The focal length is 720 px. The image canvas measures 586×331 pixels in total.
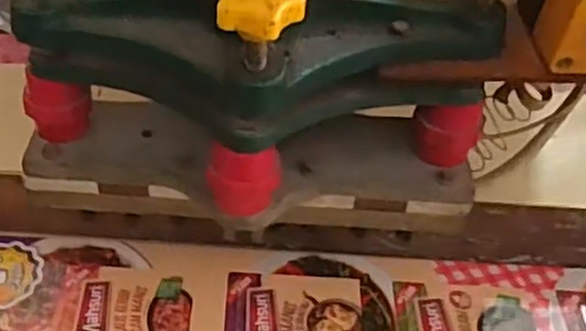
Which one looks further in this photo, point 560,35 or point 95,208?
point 95,208

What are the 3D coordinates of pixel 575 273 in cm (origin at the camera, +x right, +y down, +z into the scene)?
(19.1, 7.4, 50.4)

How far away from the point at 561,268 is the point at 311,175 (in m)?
0.21

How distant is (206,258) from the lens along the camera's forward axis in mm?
486

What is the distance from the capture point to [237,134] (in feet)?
1.15

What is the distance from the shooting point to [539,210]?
1.569ft

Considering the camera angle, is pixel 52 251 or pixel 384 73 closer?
pixel 384 73

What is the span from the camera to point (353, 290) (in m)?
0.48

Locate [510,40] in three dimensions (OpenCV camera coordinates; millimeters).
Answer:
(114, -66, 396)

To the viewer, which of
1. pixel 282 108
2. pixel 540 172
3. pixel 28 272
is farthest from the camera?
pixel 540 172

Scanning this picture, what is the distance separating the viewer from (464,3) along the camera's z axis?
0.37 m

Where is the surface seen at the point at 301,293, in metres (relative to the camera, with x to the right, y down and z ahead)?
(0.005, 0.084, 0.470)

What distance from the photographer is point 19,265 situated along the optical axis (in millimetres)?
467

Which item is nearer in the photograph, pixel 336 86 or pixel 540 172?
pixel 336 86

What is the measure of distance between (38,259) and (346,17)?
0.27 metres

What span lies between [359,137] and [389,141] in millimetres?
18

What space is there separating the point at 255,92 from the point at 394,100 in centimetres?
9.3

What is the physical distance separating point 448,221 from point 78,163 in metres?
0.22

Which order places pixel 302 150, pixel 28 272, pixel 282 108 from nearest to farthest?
pixel 282 108 → pixel 302 150 → pixel 28 272

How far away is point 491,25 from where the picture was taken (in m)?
0.38

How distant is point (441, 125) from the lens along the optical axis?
405 millimetres

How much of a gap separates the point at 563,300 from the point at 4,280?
14.53 inches

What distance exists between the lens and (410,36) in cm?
36.7
